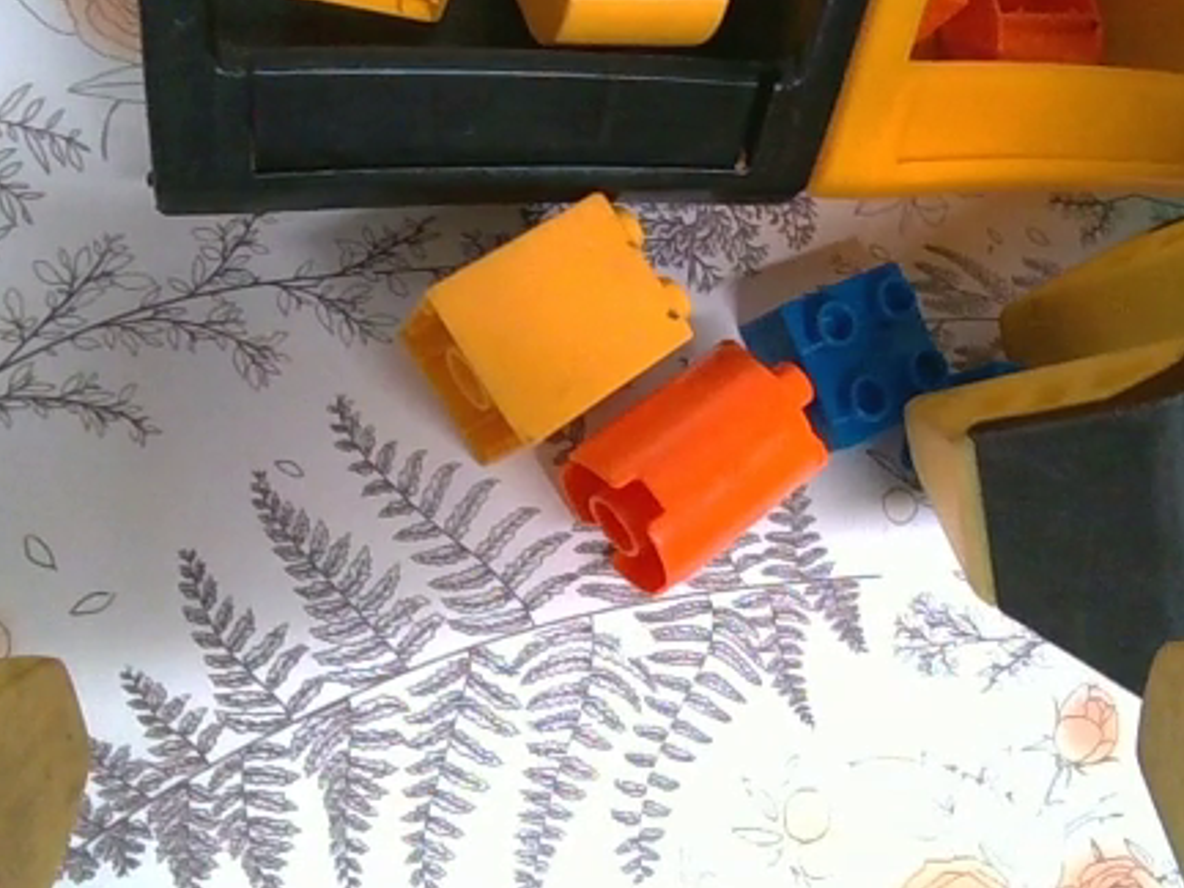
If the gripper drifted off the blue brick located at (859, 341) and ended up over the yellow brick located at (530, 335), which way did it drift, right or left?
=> left
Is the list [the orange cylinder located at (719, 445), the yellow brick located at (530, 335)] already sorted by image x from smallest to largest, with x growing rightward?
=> no
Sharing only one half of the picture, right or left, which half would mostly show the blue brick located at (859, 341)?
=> right
